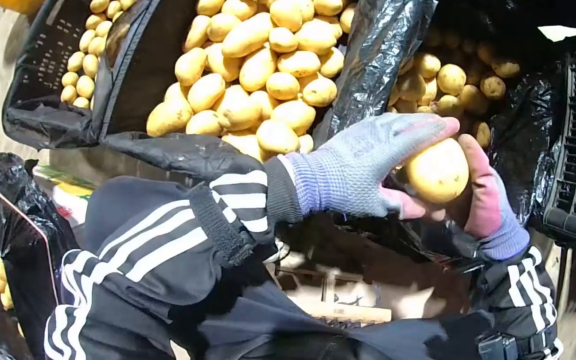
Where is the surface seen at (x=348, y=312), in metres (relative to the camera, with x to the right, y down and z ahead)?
(0.108, 0.243, 0.454)

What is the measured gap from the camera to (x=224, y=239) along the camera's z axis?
211 millimetres

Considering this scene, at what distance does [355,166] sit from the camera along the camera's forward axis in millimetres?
217

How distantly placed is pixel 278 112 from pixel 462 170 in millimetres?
379

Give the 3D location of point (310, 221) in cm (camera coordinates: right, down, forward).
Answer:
(5.5, 10.2, 66.8)

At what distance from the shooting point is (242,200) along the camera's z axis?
205 millimetres

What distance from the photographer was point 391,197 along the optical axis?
23.1cm

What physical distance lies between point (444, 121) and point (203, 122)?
420mm

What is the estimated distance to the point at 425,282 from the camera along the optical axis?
0.677 meters

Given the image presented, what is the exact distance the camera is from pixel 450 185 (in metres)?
0.211

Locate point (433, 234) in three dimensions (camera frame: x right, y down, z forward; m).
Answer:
(0.201, 0.073, 0.339)

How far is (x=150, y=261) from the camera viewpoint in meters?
0.183

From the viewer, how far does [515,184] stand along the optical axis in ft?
1.327

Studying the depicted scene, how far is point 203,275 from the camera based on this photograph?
0.206 metres

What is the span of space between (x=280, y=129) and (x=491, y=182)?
1.171ft
